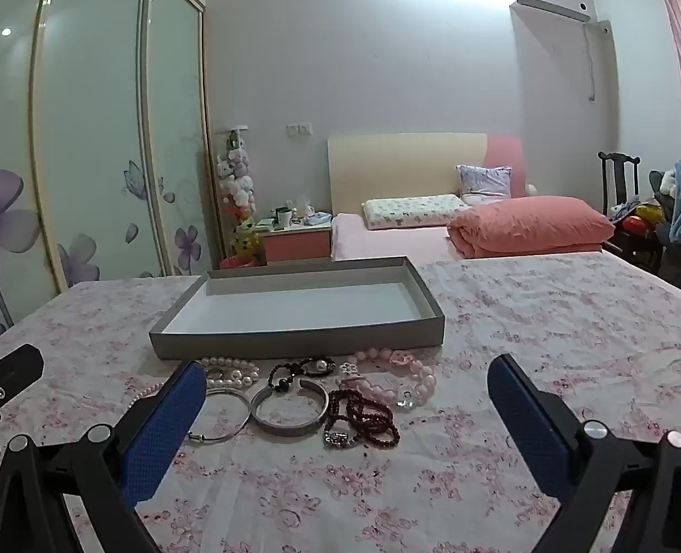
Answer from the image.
Say which is more distant from the camera: the spot at [557, 224] or the spot at [169, 49].
=> spot at [169, 49]
Depth of the spot at [482, 530] from the viewer? Report lengths in metres.
=> 0.15
What distance separates the spot at [557, 224] from the spot at [406, 34]? Report lengths in metres.
=> 1.83
